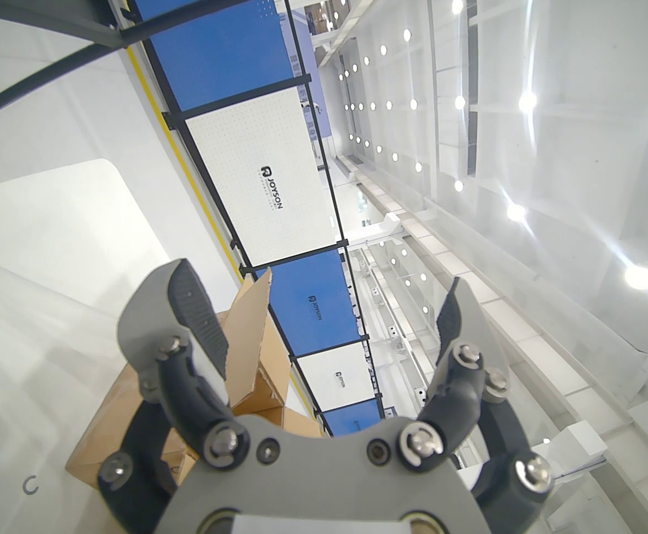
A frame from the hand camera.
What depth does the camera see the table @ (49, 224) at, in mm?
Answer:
Somewhere near 339 mm.
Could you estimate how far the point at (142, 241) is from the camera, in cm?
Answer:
Approximately 52 cm.
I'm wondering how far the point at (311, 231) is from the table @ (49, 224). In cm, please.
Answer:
~235 cm
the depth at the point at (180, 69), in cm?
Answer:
Approximately 185 cm.
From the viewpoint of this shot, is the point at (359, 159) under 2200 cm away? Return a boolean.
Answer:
True
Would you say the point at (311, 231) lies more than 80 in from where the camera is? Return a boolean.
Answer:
True
